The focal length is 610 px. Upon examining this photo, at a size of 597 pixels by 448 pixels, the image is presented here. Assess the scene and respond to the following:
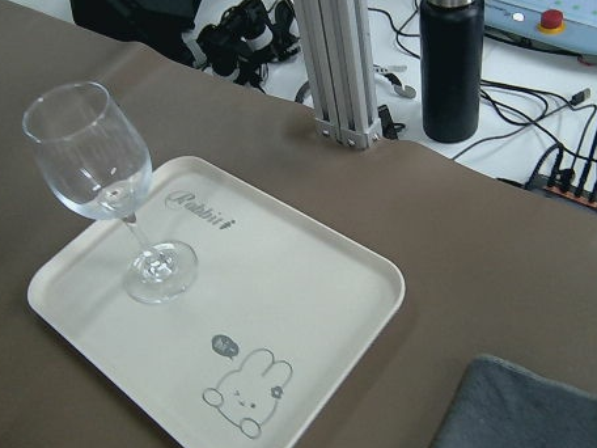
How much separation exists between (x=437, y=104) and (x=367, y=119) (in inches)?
6.06

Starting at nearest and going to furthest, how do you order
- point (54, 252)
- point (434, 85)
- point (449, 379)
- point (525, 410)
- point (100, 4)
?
point (525, 410) < point (449, 379) < point (54, 252) < point (434, 85) < point (100, 4)

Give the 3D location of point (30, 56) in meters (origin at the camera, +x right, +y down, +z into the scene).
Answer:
(-0.380, -0.238, 0.866)

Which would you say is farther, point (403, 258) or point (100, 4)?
point (100, 4)

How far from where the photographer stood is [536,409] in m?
0.427

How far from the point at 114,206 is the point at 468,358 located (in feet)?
0.965

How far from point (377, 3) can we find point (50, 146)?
72.2 centimetres

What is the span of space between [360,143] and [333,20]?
0.462 feet

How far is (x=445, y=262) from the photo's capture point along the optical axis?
52.6cm

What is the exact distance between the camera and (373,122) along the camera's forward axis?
0.614 m

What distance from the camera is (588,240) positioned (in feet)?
1.687

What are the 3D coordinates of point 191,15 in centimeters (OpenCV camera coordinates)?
(-15.9, -31.3, 90.3)

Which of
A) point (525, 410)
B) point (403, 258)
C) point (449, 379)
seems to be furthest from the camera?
point (403, 258)

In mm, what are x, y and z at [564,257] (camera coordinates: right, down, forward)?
(226, 28, 507)

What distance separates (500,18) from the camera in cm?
86.3

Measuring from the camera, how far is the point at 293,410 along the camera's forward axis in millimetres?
467

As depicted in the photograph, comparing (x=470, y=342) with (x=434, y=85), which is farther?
(x=434, y=85)

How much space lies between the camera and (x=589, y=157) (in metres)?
0.650

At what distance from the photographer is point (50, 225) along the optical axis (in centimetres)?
64.3

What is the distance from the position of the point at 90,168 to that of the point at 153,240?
0.182 meters

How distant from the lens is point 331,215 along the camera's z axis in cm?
58.1

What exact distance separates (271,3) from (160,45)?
0.240 meters

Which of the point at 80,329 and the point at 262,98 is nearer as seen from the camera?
the point at 80,329
